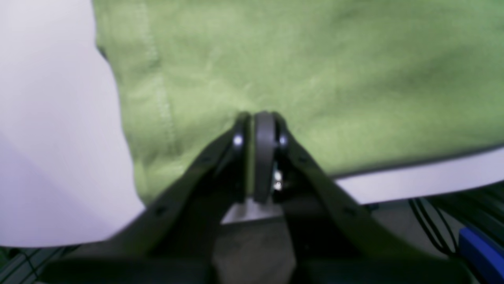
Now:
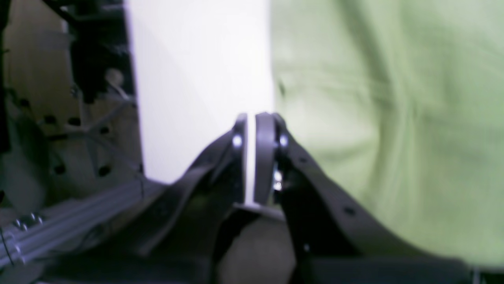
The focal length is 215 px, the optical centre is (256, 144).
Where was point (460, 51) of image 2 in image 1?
out of view
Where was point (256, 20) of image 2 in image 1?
out of view
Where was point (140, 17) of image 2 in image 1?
out of view
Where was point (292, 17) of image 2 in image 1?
out of view
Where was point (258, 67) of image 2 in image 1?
out of view
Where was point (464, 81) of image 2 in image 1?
out of view
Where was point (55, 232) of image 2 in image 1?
out of view
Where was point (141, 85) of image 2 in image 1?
out of view
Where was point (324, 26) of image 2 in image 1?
out of view
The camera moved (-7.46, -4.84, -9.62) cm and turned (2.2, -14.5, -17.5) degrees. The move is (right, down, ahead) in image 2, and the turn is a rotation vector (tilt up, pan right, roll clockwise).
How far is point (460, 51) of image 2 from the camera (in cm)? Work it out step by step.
Match in image 1: out of view, so can't triangulate
Depth: about 14.4 cm
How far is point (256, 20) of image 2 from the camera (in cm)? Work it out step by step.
Match in image 1: out of view, so can't triangulate
Depth: about 19.1 cm
